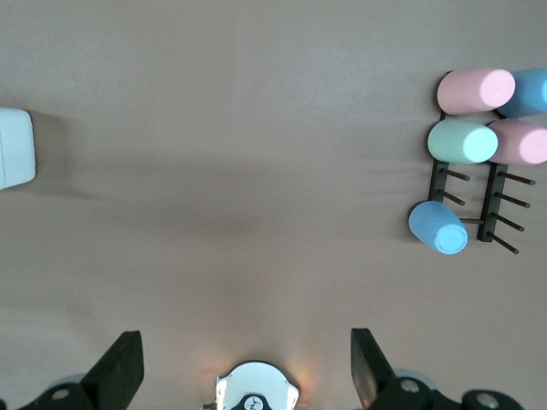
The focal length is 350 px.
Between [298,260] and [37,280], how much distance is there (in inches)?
22.86

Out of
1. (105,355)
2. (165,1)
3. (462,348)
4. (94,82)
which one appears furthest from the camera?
(462,348)

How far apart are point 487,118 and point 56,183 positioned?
843 mm

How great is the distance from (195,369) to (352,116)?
65.6 cm

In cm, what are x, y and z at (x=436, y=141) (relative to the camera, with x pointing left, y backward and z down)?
(-28.7, -62.0, -11.1)

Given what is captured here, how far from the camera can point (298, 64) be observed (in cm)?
63.6

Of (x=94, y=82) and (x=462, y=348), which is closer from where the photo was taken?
(x=94, y=82)

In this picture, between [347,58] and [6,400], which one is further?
[6,400]

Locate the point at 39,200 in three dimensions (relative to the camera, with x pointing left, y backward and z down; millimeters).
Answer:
(487, -726, -9)

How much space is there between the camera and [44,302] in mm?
789

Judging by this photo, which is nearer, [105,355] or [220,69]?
[105,355]

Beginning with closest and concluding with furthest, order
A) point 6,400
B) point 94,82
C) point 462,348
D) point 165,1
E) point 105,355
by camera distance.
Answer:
point 105,355 → point 165,1 → point 94,82 → point 462,348 → point 6,400

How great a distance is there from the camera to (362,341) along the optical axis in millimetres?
134

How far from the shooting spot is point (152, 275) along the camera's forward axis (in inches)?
29.80

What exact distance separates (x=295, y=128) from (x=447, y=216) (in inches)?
12.16

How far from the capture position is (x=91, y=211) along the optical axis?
72.7 cm

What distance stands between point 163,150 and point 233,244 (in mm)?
233

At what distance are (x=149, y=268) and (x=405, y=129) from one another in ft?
1.932

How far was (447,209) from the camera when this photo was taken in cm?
63.5

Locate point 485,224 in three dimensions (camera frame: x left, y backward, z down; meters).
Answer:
(-0.408, -0.679, 0.037)

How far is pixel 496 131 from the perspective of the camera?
0.603m

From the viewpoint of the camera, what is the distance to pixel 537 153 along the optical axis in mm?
537

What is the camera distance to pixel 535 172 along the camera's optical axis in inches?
26.04
